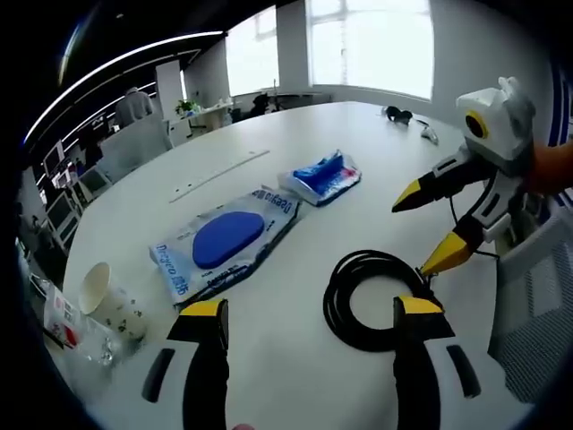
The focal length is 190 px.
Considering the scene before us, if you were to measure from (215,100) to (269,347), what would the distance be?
17.635ft

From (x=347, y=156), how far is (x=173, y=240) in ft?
1.113

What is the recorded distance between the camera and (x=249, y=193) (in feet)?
1.103

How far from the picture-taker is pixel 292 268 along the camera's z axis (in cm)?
21.0

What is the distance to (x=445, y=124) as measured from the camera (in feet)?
3.488

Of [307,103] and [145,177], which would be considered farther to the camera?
[307,103]

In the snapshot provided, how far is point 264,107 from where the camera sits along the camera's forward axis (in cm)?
223.6

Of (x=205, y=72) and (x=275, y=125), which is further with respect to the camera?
(x=205, y=72)

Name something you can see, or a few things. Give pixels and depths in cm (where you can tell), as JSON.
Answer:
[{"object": "paper cup", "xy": [107, 300]}, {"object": "large wipes pack", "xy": [225, 242], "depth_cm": 22.6}, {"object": "smaller blue packet", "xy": [322, 176], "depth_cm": 32.6}, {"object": "clear plastic bottle", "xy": [68, 331]}, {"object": "coiled black cable", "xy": [372, 296]}, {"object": "white table", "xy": [295, 143], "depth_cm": 53.0}]

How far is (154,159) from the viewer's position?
25.12 inches

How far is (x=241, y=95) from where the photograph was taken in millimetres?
2291

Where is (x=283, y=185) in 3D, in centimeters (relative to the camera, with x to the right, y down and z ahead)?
(-3.7, -6.2, 33.4)

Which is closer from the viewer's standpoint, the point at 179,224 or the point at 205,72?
the point at 179,224

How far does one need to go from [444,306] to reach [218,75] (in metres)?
5.271

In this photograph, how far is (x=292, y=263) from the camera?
214 millimetres

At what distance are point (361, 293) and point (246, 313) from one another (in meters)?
0.118

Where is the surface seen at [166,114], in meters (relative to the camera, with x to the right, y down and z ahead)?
(-3.678, -2.850, 3.486)

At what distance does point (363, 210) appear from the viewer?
28.1cm
